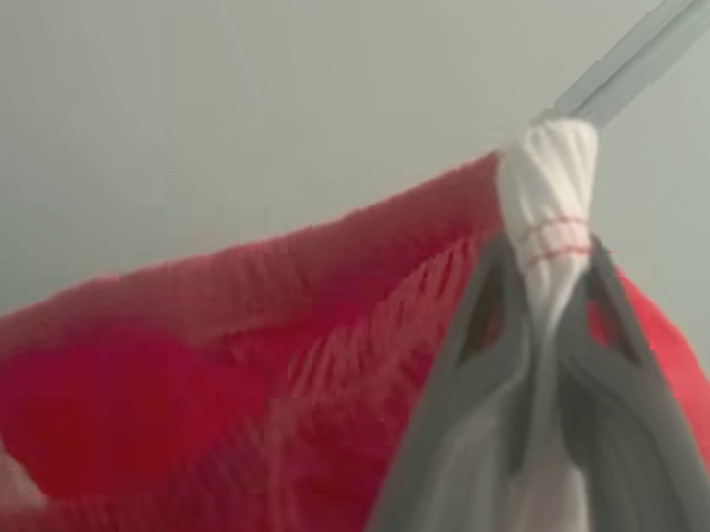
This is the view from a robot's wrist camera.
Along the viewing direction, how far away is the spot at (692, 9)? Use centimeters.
67 centimeters
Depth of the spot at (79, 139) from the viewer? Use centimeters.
61 centimeters
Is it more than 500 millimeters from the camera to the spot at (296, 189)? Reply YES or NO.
YES
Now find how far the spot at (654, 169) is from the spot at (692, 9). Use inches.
7 inches
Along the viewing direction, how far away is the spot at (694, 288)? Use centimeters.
93 centimeters
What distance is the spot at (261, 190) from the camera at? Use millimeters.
680 millimeters
